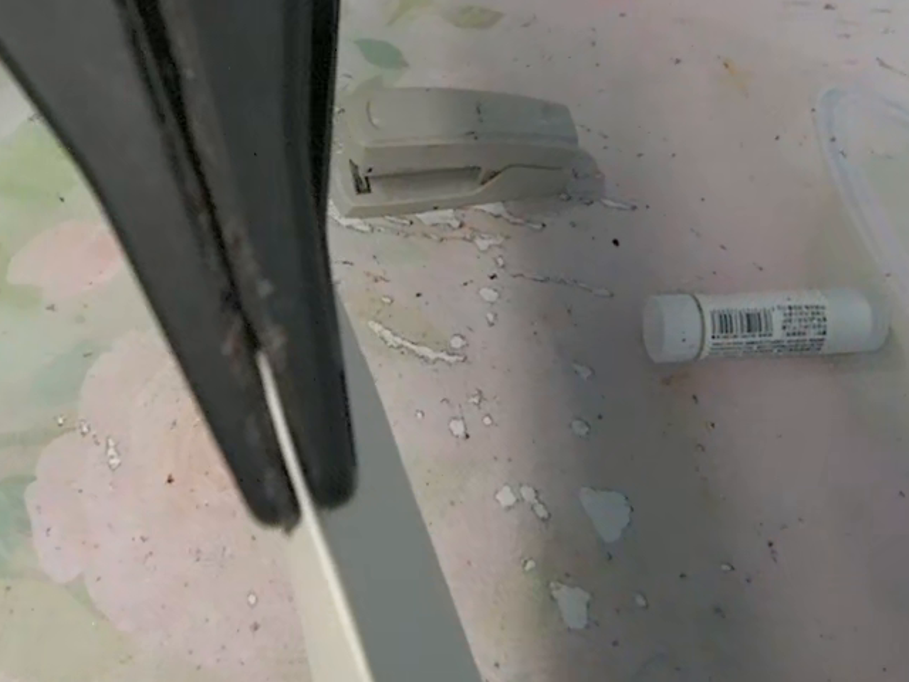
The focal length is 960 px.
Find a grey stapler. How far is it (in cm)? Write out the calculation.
Pixel: (459, 149)
Opposite edges: (457, 89), (466, 209)
Span in the image = √((466 − 457)² + (209 − 89)²) = 120 px
Real span ≈ 5.1 cm
Distance = focal length × real span / span in the image = 960 × 5.1 / 120 = 40.8 cm
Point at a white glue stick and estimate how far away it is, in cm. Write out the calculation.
Pixel: (764, 327)
Opposite edges: (642, 331), (886, 318)
Span in the image = √((886 − 642)² + (331 − 318)²) = 244 px
Real span ≈ 10.3 cm
Distance = focal length × real span / span in the image = 960 × 10.3 / 244 = 40.5 cm
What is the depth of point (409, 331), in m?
0.388
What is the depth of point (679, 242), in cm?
42.8
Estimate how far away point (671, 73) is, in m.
0.483
